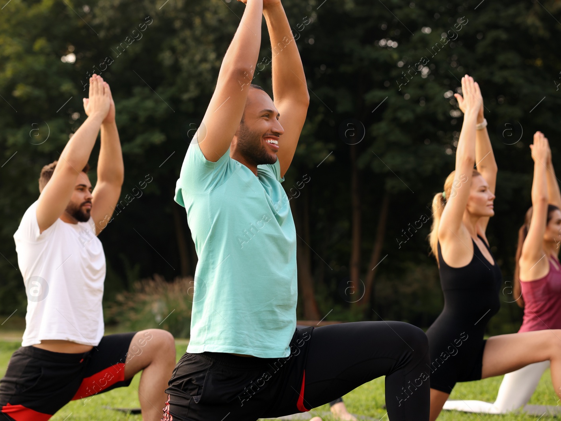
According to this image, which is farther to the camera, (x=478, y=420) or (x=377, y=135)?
(x=377, y=135)

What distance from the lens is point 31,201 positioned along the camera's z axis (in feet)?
54.0

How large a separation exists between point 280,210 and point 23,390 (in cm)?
198

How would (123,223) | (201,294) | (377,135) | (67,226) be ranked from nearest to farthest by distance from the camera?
(201,294) < (67,226) < (377,135) < (123,223)

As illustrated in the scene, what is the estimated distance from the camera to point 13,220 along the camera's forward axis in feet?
53.5

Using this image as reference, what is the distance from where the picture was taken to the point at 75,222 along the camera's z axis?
382cm

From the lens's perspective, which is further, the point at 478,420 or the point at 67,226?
the point at 478,420

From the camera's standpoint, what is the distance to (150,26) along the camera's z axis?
15683 millimetres

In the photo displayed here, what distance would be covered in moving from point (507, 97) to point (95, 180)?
33.9 feet

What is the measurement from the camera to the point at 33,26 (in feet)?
53.8

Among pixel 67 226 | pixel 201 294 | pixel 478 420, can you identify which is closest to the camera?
pixel 201 294

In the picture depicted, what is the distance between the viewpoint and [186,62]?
14323 millimetres

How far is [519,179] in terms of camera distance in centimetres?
1429

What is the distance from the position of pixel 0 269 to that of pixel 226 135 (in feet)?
60.6

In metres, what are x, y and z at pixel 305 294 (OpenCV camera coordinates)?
(0.69, 2.34, 16.42)

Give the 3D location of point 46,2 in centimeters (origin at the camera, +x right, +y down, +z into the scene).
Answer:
(-645, -572, 1617)

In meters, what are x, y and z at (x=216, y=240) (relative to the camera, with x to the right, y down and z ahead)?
(-0.25, 0.12, 2.26)

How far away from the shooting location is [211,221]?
224cm

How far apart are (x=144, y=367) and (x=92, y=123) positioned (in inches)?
60.2

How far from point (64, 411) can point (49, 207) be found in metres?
2.80

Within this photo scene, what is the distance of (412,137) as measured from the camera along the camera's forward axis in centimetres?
1490

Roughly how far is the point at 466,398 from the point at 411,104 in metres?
9.74

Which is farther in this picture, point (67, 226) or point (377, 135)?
point (377, 135)
